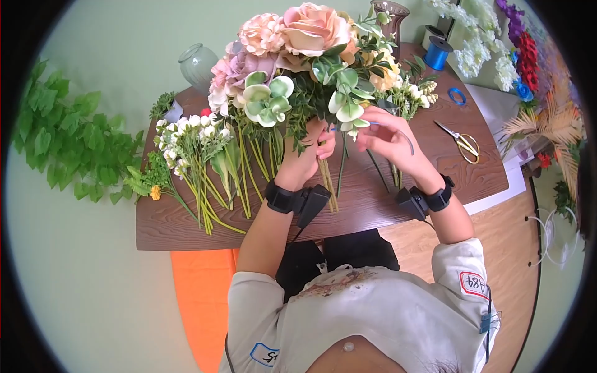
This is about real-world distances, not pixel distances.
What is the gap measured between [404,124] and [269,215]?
227 mm

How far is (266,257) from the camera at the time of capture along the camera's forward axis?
292 mm

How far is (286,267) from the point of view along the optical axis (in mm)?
744

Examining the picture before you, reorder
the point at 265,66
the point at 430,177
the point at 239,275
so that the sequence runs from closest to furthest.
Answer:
the point at 265,66
the point at 430,177
the point at 239,275

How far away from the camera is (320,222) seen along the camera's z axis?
37.8 cm

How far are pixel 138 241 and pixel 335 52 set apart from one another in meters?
0.732

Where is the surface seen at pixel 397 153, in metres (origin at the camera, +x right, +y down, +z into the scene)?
(0.119, -0.045, 0.212)

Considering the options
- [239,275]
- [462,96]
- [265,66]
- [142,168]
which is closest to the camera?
[265,66]

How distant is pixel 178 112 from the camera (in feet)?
1.710

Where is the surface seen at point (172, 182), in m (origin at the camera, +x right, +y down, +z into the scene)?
(-0.368, -0.024, 0.464)

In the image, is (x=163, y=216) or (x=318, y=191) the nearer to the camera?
(x=318, y=191)

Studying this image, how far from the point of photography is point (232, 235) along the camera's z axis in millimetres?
403

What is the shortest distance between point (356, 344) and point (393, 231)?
101.9 centimetres

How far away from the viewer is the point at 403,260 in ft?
3.326

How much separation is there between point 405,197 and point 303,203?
16.2cm

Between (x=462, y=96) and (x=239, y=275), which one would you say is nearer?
(x=239, y=275)

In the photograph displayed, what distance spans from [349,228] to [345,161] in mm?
142

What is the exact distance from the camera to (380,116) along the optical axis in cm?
21.5

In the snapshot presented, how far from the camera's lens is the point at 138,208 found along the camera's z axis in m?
0.505

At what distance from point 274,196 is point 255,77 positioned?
6.45 inches

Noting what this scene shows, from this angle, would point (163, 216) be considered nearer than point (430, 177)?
No

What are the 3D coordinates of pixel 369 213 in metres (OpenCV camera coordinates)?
(0.139, 0.046, 0.368)

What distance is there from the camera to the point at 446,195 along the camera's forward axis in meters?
0.227
